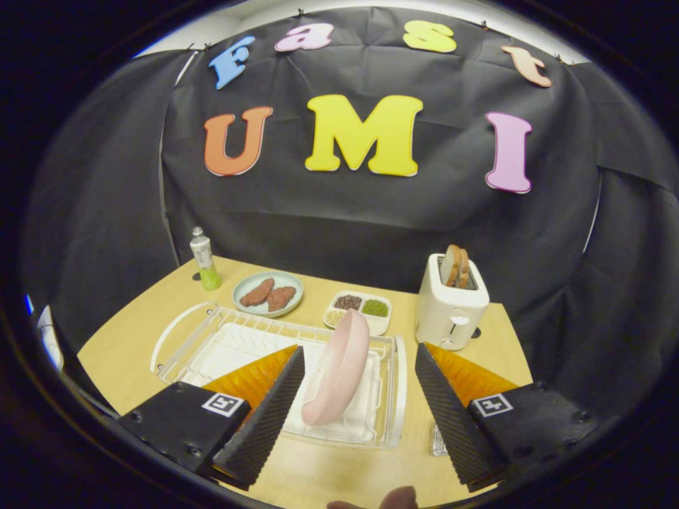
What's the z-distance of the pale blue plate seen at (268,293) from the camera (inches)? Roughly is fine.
24 inches
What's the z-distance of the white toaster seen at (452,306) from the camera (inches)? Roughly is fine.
14 inches
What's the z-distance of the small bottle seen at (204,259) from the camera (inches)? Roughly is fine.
23 inches
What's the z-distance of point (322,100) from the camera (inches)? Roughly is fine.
21 inches
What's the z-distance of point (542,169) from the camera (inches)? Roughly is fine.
18 inches
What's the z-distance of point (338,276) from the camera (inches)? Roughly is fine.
32 inches
